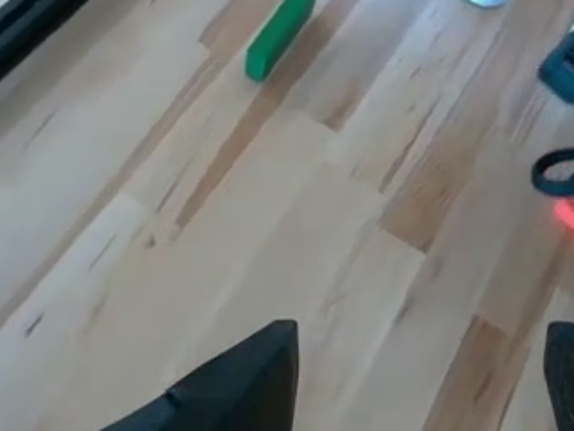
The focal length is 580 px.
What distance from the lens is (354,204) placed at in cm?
37.4

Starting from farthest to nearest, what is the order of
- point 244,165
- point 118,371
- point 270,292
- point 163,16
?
point 163,16, point 244,165, point 270,292, point 118,371

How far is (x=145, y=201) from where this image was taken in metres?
0.36

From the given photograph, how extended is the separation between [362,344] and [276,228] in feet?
0.29

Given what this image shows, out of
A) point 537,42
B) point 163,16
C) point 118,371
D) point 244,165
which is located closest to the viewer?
point 118,371

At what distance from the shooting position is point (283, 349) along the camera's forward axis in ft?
0.30

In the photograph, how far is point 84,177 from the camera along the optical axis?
1.184 feet

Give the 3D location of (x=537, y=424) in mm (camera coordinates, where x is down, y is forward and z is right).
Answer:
(128, 328, 152)

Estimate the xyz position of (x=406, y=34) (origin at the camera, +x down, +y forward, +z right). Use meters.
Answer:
(-0.136, 0.435, 0.091)

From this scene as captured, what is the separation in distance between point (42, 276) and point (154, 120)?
11.4cm

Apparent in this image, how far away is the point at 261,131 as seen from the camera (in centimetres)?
38.8

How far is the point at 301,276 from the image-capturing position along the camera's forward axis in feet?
1.15

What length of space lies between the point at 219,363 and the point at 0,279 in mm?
283

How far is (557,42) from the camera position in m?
0.45

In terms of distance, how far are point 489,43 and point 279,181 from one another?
0.21m

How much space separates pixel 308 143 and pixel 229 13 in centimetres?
11.3

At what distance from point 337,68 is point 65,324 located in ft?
0.79

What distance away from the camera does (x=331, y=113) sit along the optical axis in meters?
0.40

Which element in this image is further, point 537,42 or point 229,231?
point 537,42

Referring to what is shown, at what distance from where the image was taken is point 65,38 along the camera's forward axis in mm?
397

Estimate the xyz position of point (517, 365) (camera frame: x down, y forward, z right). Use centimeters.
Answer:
(9.4, 34.1, 14.4)

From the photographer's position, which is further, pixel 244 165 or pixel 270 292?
pixel 244 165
